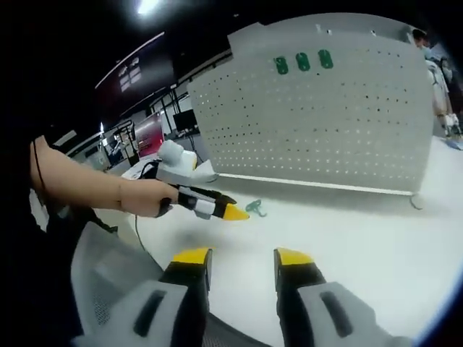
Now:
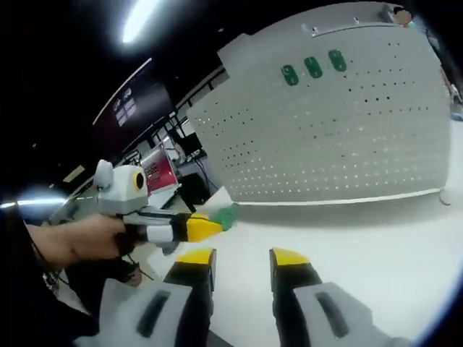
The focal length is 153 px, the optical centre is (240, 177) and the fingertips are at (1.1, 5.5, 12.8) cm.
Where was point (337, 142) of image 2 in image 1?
[323, 131]
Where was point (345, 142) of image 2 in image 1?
[331, 131]
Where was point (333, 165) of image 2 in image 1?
[316, 149]
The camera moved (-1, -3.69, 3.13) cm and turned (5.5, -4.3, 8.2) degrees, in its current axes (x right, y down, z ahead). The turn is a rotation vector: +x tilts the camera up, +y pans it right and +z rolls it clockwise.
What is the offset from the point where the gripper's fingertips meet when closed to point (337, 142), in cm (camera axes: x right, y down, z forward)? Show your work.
Same point in image 1: (323, 131)
Lens distortion: too large to triangulate
Depth ≈ 25.8 cm
Right of the camera ≈ 19.4 cm
Down from the camera ≈ -7.0 cm
From the fingertips = (right, down, depth) − fingertips = (19.4, -7.0, 25.8) − (1.1, 5.5, 12.8) = (18.3, -12.5, 13.0) cm
Between the fingers? no
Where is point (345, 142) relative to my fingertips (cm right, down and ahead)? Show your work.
Same point in image 1: (331, 131)
Lens distortion: too large to triangulate
Depth ≈ 24.7 cm
Right of the camera ≈ 20.8 cm
Down from the camera ≈ -7.0 cm
From the fingertips = (right, down, depth) − fingertips = (20.8, -7.0, 24.7) − (1.1, 5.5, 12.8) = (19.7, -12.5, 11.9) cm
Between the fingers? no
